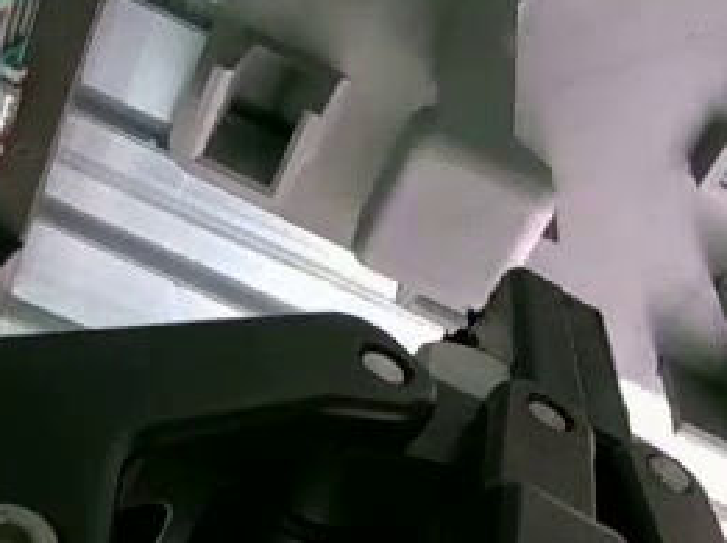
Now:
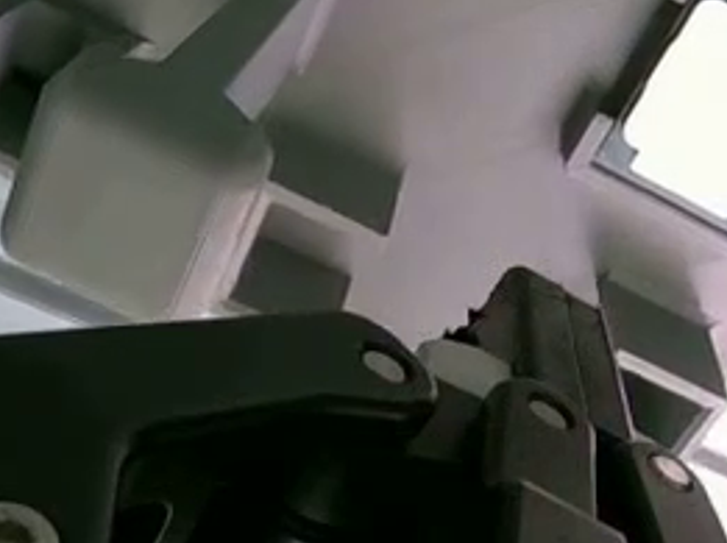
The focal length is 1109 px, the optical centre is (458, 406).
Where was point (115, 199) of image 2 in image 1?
[452, 219]
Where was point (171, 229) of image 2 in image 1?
[490, 242]
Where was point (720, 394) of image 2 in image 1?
out of view
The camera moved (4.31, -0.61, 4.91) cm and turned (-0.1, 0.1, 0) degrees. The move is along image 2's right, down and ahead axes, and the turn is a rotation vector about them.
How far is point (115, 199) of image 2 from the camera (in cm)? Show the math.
Same point in image 1: (452, 219)
Lens distortion: small
Without the rotation = (452, 219) rotated by (0.1, -0.1, 0) degrees = (450, 217)
Disparity in x = 450 − 115 = 335 px
Pixels from centre = 450 − 458 = -8 px
Depth = (focal length × move right − pixels from centre × move ahead) ÷ disparity = (1109 × 4.31 − (-8) × 4.91) ÷ 335 = (4779.79 − (-39.28)) ÷ 335 = 4819.07 ÷ 335 = 14.4 cm
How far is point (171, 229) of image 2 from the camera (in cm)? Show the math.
Same point in image 1: (490, 242)
Lens distortion: small
Without the rotation = (490, 242) rotated by (0.1, -0.1, 0) degrees = (488, 240)
Disparity in x = 488 − 171 = 317 px
Pixels from centre = 488 − 458 = 30 px
Depth = (focal length × move right − pixels from centre × move ahead) ÷ disparity = (1109 × 4.31 − 30 × 4.91) ÷ 317 = (4779.79 − 147.3) ÷ 317 = 4632.49 ÷ 317 = 14.6 cm
